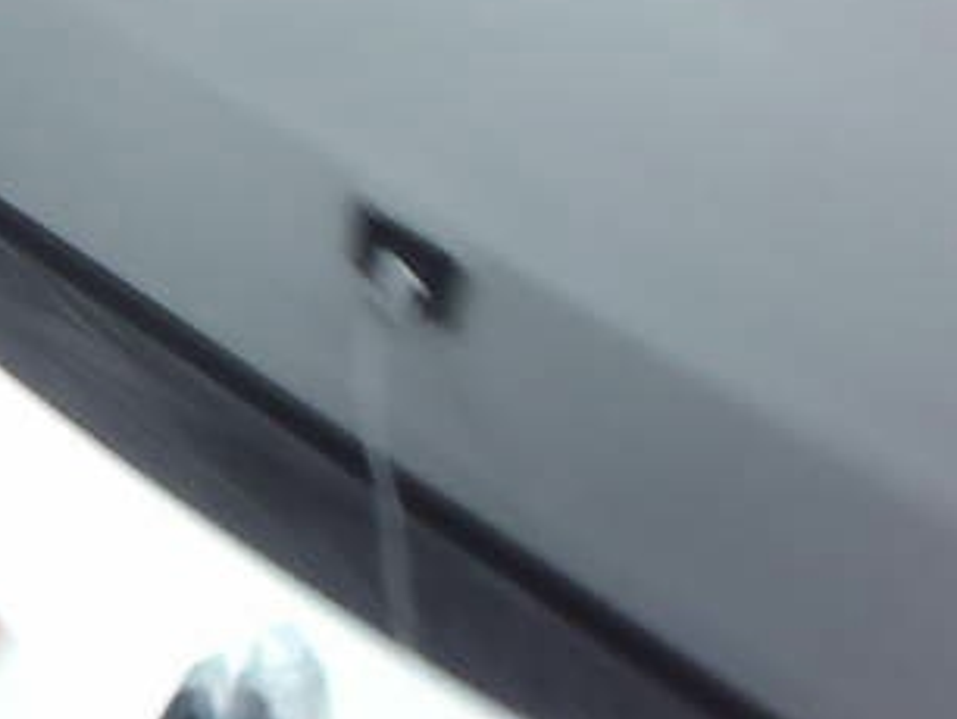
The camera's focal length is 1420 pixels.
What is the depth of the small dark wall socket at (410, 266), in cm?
105.4
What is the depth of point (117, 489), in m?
0.566
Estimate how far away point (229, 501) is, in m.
1.320
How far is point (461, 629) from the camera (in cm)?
125.4
